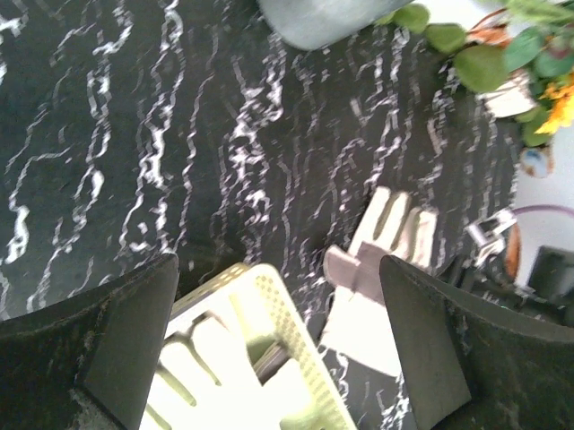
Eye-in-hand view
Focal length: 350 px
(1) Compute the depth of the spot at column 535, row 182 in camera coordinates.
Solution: 76.6 centimeters
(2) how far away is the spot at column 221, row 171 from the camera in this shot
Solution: 42.1 centimeters
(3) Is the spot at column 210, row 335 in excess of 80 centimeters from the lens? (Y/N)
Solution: N
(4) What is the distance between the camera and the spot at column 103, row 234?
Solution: 36.3 centimeters
